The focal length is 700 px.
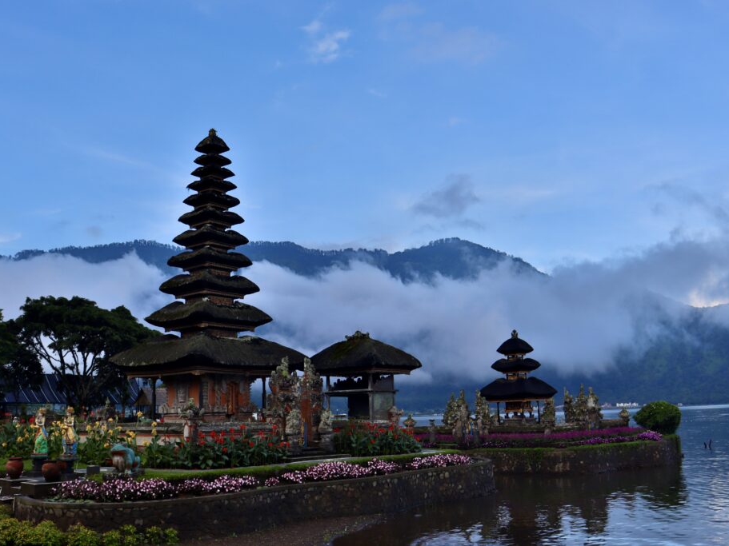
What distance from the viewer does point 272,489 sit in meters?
25.0

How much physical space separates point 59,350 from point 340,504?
44468mm

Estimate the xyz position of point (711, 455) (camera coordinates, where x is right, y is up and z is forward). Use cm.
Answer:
(2996, -1575, 6121)

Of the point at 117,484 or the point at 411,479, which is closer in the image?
the point at 117,484

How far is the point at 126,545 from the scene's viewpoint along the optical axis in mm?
20565

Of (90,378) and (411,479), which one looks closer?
(411,479)

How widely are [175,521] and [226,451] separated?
19.7ft

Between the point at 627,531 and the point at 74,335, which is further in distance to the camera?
the point at 74,335

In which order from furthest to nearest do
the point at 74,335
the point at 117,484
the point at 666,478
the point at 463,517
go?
the point at 74,335
the point at 666,478
the point at 463,517
the point at 117,484

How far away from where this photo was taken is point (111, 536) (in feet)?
67.4

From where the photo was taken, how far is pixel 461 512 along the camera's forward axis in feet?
96.5

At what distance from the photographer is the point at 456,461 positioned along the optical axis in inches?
1352

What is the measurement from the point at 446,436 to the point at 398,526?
25.1m

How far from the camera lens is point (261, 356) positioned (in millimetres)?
43014

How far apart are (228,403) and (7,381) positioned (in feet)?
111

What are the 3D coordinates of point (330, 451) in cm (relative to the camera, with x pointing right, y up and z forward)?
(-162, -837, 3301)

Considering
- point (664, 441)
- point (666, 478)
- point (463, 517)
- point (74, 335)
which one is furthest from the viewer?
point (74, 335)

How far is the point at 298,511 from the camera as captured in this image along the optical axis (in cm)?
2573

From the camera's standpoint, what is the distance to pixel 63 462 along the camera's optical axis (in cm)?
2449

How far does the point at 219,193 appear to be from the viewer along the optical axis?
158ft

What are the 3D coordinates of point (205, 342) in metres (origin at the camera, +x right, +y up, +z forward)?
(-9.13, -4.00, 40.29)

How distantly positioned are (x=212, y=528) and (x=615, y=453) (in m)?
32.4

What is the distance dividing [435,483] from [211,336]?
1739 centimetres
